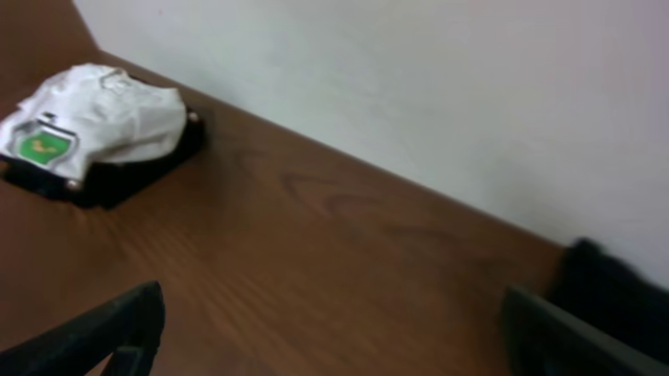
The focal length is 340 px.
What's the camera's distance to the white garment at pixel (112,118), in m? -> It's about 0.560 m away.
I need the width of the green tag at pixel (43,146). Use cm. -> It's about 6.8 cm across.
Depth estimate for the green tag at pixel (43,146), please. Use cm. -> I'd say 52.5 cm.
